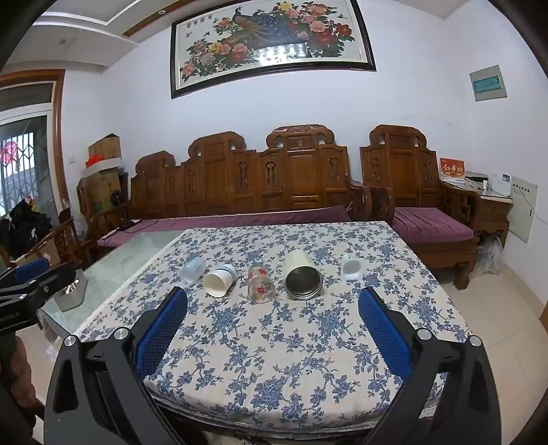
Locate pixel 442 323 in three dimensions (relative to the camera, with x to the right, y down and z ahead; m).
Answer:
(0.368, 0.201, 0.312)

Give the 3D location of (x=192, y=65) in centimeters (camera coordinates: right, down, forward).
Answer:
(-73.9, -152.9, 139.9)

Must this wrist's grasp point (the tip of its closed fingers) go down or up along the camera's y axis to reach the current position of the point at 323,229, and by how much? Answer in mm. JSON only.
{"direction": "up", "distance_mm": 43}

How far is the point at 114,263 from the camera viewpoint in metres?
0.757

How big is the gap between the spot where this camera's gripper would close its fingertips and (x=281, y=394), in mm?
260

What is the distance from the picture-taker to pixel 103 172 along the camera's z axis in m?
1.570

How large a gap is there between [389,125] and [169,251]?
173.6 centimetres

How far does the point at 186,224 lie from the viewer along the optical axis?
5.057 feet

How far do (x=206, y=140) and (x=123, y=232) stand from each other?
1.094 meters

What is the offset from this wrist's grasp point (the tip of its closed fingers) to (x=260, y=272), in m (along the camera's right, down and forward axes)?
(-0.030, 0.066, 0.379)

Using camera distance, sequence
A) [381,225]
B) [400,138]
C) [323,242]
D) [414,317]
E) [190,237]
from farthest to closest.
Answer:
[400,138] > [190,237] > [381,225] > [323,242] > [414,317]

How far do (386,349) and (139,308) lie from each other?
60.8cm

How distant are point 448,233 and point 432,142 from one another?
3.043ft

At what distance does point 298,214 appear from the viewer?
1.470m

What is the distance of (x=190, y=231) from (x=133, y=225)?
113.4 centimetres

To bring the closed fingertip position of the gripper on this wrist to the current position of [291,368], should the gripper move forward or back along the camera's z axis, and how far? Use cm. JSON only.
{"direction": "forward", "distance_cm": 18.0}

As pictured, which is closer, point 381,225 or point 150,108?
point 381,225

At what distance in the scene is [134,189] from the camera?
73.47 inches

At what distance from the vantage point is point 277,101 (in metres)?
1.452

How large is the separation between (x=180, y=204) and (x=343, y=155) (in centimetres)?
144.7

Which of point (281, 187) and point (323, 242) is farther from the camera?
point (281, 187)

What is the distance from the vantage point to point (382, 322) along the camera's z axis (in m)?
0.081

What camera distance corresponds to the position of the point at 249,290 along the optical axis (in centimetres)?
48.3

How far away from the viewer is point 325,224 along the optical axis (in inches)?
36.67

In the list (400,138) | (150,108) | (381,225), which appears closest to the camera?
(381,225)

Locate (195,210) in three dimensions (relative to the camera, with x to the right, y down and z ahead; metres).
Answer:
(-0.677, -0.182, 1.755)

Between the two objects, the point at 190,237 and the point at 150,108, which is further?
the point at 150,108
